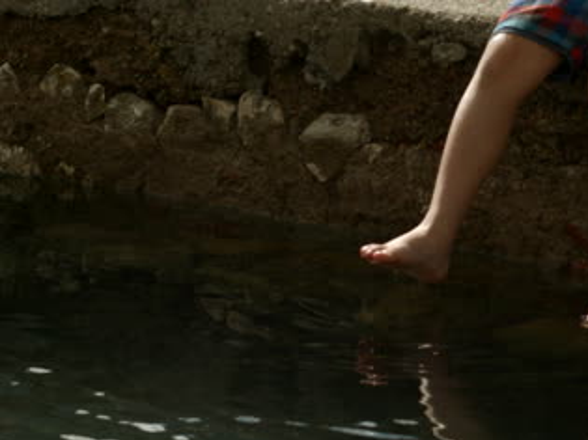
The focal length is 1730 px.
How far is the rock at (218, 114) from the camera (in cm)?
411.7
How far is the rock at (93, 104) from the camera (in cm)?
426.6
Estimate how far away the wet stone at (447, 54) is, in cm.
375.8
